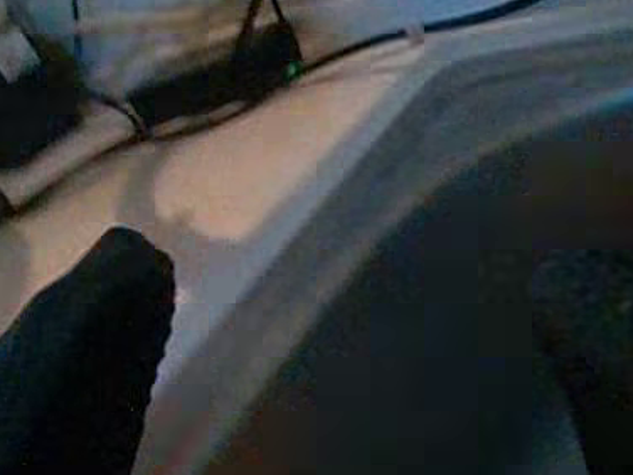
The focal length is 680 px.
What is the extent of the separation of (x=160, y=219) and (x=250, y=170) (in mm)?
55

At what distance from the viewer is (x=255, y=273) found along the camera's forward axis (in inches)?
10.69

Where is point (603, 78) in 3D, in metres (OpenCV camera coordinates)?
(0.117, -0.065, 0.274)

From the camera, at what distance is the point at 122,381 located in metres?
0.08

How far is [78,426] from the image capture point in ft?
0.23

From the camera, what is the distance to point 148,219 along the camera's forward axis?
0.37 meters

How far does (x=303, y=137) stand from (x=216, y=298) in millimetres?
128

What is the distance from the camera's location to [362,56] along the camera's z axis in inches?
16.40

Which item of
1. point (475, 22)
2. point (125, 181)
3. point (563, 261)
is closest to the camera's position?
point (563, 261)

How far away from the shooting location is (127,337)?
8.3 centimetres

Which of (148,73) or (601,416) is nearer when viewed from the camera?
(601,416)

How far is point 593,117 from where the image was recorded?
26.8 cm

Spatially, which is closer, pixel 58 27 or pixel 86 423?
pixel 86 423

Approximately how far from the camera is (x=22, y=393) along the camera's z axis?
0.07 metres

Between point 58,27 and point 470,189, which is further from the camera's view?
point 58,27

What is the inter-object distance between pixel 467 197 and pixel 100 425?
22.2 centimetres

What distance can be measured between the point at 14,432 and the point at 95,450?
1.1 centimetres

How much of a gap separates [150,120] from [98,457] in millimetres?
459

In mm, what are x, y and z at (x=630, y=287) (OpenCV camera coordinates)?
(39, 6, 85)

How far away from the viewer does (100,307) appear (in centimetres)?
8.0

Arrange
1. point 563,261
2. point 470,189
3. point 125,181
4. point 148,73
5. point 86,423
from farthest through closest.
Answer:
point 148,73
point 125,181
point 470,189
point 563,261
point 86,423

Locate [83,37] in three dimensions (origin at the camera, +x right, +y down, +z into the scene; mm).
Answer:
(-206, -176, 592)

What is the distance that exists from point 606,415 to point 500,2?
0.33m
